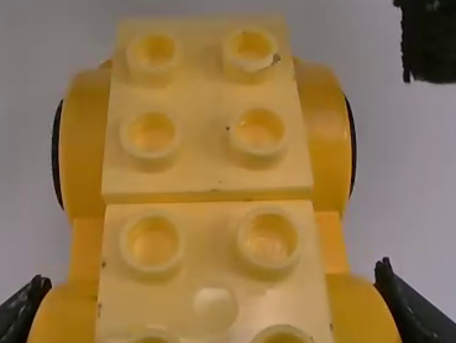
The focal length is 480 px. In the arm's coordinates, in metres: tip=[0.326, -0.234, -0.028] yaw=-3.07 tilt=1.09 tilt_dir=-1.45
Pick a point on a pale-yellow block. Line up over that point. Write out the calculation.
Pale-yellow block: pixel (215, 320)
Going straight down, the gripper lands at: (199, 305)
Error right in the image: about 0.004 m
Error up in the image: about -0.010 m
Image right, in the arm's axes = (cos(yaw), sin(yaw)) = (cos(-3.07), sin(-3.07)) = (-0.997, -0.072)
Image up, in the arm's axes = (-sin(yaw), cos(yaw)) = (0.072, -0.997)
Move = error right * image right + error up * image up = 0.004 * (-0.997, -0.072) + (-0.010) * (0.072, -0.997) = (-0.005, 0.010) m
Goal = tip + move = (0.326, -0.234) + (-0.005, 0.010) = (0.321, -0.224) m
Distance to move = sqrt((-0.005)^2 + 0.010^2) = 0.011 m
Lined up already (within 0.02 m)? 0.011 < 0.02, so yes
